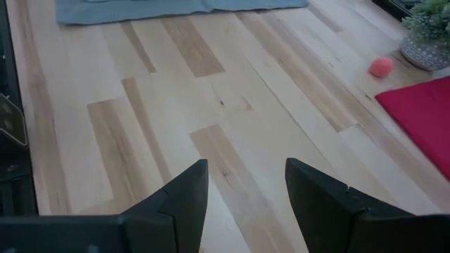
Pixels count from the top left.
[request] What is the two-direction offset between the gripper axis and the small pink ball?
[reply] 0.244 m right and 0.015 m up
[request] Could you estimate how far the small pink ball is from the camera?
[reply] 0.371 m
